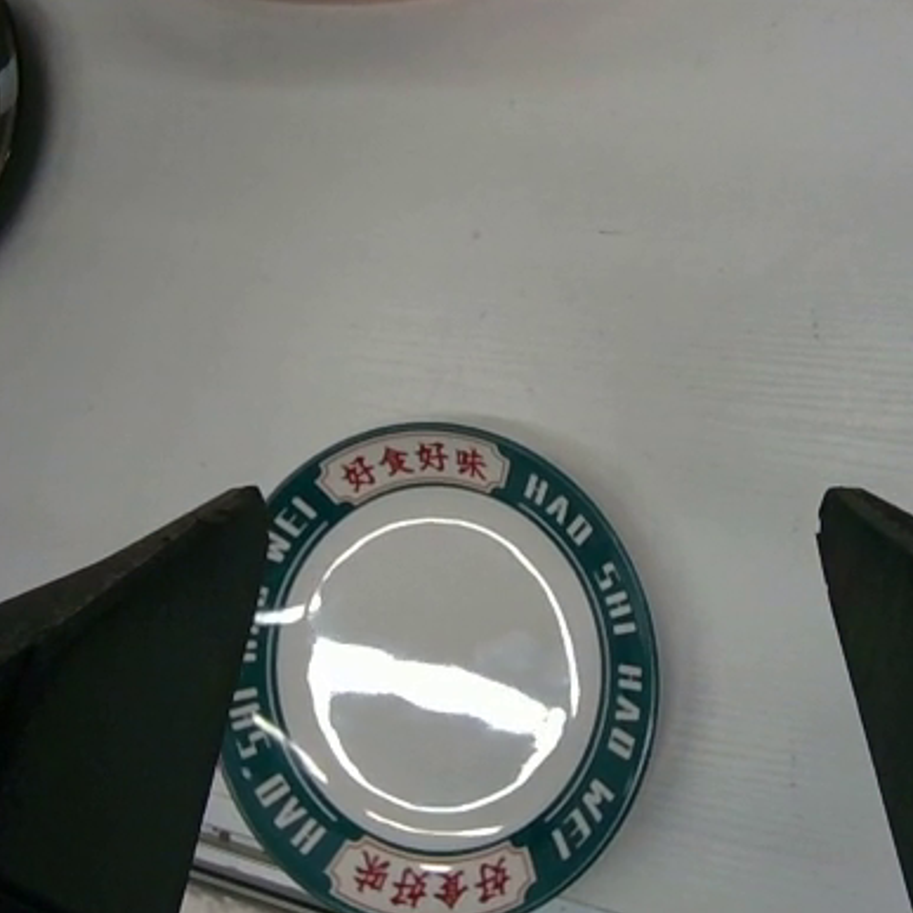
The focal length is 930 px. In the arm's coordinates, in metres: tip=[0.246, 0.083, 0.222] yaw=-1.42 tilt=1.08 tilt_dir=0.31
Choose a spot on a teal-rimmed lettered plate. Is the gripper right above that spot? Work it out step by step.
Teal-rimmed lettered plate: at (447, 713)
Spot straight below the gripper: (717, 545)
Gap right in the image: about -0.112 m
Gap up in the image: about -0.065 m
Image right, in the arm's axes = (cos(yaw), sin(yaw)) = (cos(-1.42), sin(-1.42)) = (0.150, -0.989)
Image up, in the arm's axes = (-sin(yaw), cos(yaw)) = (0.989, 0.150)
Move = gap right * image right + gap up * image up = -0.112 * (0.150, -0.989) + (-0.065) * (0.989, 0.150) = (-0.081, 0.101) m
New position = tip + move = (0.246, 0.083) + (-0.081, 0.101) = (0.165, 0.184) m
Distance to move = sqrt((-0.081)^2 + 0.101^2) = 0.129 m
Lined up (within 0.02 m)? 0.129 >= 0.02, so no
